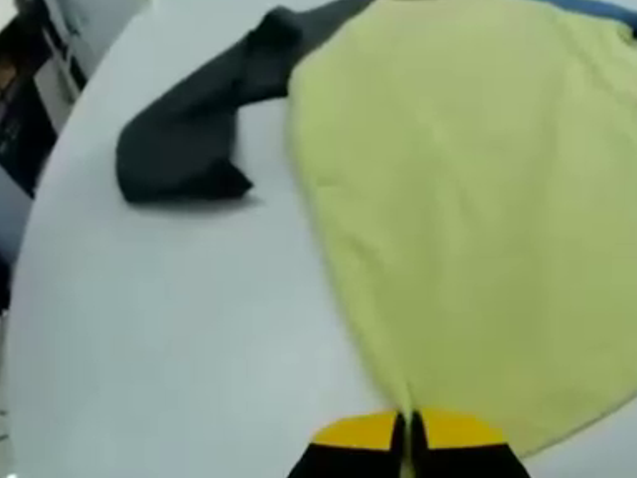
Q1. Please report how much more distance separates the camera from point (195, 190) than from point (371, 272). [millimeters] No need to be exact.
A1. 62 mm

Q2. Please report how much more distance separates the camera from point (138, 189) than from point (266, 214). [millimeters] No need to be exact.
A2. 40 mm

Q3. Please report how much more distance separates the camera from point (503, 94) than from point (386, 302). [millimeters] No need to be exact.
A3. 37 mm

